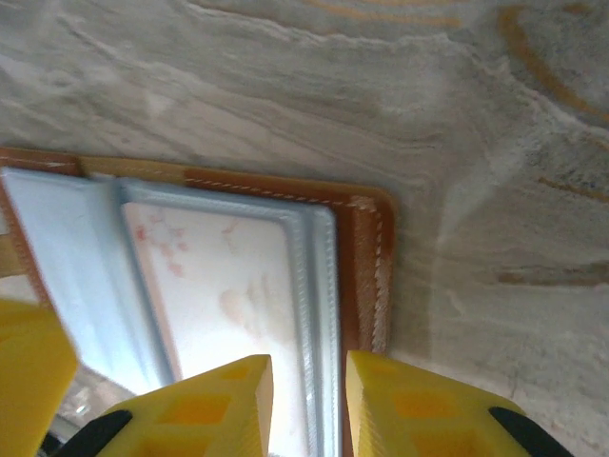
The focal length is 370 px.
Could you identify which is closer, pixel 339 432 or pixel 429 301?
pixel 429 301

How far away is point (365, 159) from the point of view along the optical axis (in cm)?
8.1

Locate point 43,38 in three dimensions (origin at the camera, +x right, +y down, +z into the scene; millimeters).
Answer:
(-77, -56, 107)

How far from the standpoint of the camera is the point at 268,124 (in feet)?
0.287

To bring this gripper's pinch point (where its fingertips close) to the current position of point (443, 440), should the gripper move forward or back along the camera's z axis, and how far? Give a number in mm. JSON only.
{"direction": "back", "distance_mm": 35}

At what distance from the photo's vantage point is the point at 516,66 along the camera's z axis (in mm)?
62

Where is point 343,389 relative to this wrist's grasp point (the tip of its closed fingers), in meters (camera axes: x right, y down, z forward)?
(0.010, 0.011, 0.013)

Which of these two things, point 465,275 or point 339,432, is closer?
point 465,275

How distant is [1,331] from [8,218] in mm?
99

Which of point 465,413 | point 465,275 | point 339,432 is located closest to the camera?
point 465,413

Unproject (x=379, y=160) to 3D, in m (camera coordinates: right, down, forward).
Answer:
(0.016, -0.015, 0.079)

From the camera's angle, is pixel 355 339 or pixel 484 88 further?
pixel 355 339

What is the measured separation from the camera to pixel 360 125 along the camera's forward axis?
78mm

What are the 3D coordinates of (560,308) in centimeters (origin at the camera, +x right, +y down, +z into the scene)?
(5.3, 1.7, 7.6)

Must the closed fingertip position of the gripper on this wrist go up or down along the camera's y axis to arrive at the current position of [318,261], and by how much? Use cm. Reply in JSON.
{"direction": "up", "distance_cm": 2.8}

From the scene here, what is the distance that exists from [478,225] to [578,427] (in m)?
0.056

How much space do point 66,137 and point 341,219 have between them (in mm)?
100

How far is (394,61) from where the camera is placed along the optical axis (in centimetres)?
7.0

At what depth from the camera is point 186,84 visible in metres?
0.093

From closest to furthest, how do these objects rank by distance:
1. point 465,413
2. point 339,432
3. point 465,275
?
point 465,413 < point 465,275 < point 339,432

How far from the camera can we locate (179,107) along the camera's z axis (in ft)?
0.317

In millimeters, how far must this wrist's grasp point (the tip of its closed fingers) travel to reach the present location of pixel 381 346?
20

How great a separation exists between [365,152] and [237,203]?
34mm

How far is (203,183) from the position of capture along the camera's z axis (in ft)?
0.334

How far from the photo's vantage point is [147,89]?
0.099 m

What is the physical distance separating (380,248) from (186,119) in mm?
60
